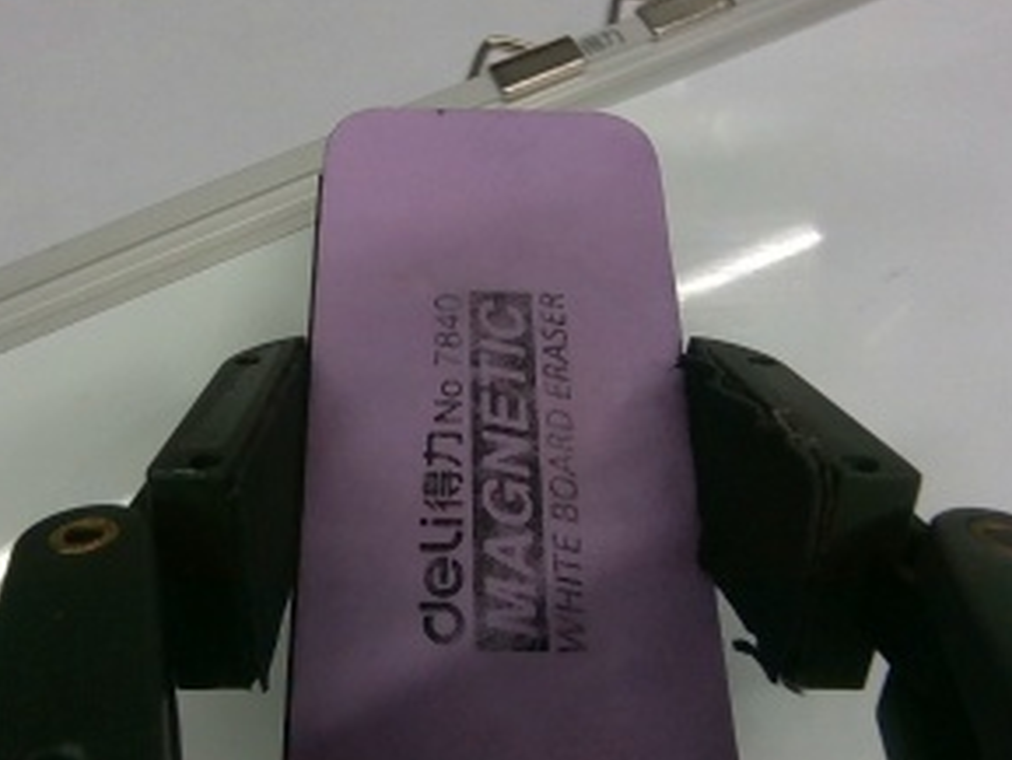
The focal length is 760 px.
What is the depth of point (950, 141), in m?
0.142
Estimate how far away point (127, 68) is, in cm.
17.9
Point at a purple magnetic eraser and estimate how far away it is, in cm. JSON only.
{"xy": [509, 660], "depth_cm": 7.8}
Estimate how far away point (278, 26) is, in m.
0.179
